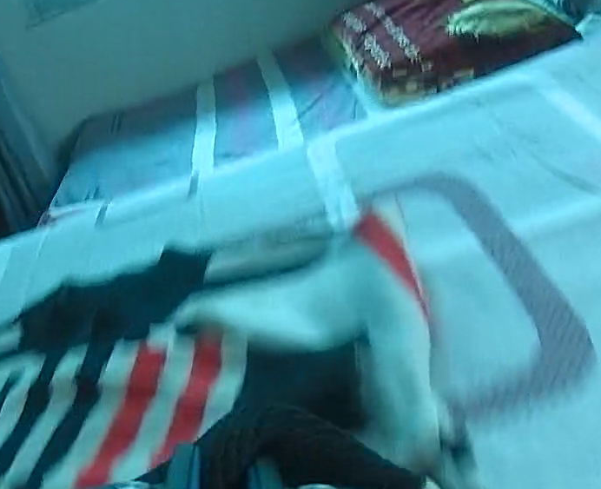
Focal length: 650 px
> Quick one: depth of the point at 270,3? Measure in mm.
1935 millimetres
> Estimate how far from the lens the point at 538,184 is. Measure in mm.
457 millimetres
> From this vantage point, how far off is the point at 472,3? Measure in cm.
145.8 centimetres
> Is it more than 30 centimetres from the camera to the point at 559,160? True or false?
true
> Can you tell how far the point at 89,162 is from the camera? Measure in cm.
163.9 centimetres
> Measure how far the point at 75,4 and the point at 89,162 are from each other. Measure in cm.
59.3 centimetres
